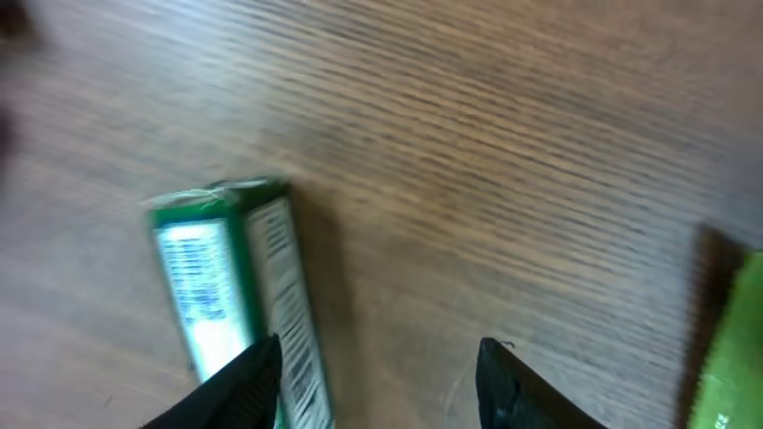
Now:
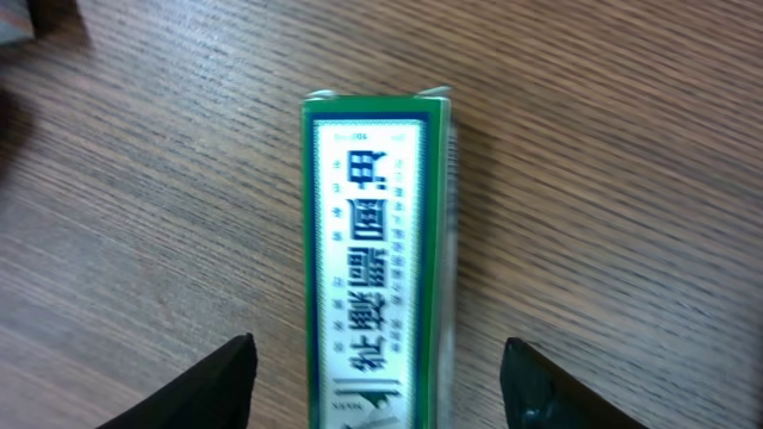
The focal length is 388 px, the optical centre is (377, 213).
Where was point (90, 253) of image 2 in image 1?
[85, 239]
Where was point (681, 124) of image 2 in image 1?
[608, 78]
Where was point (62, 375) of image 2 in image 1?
[78, 348]
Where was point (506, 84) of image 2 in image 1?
[443, 52]
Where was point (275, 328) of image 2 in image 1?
hidden
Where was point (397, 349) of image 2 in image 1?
moved
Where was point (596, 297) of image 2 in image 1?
[540, 243]
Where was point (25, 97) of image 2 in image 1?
[2, 100]
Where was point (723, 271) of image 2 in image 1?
[651, 211]
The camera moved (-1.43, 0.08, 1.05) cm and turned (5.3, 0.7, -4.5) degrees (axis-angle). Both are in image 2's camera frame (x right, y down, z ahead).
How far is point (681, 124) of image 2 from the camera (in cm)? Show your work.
In image 1: (608, 78)
Lens distortion: small
Without the rotation = (608, 78) rotated by (-5.3, -0.7, 4.5) degrees = (604, 135)
Shift in x = 604 - 681 = -77 px
Pixels from centre = 604 - 377 = 227 px
Depth = (focal length · move right - pixels from centre · move ahead) / shift = (388 · (-1.43) - 227 · 1.05) / (-77) = (-554.84 - 238.35) / (-77) = -793.19 / (-77) = 10.3 cm
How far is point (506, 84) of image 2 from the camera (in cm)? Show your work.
In image 1: (443, 52)
Lens distortion: small
Without the rotation = (443, 52) rotated by (-5.3, -0.7, 4.5) degrees = (447, 98)
Shift in x = 447 - 506 = -59 px
Pixels from centre = 447 - 377 = 70 px
Depth = (focal length · move right - pixels from centre · move ahead) / shift = (388 · (-1.43) - 70 · 1.05) / (-59) = (-554.84 - 73.5) / (-59) = -628.34 / (-59) = 10.6 cm
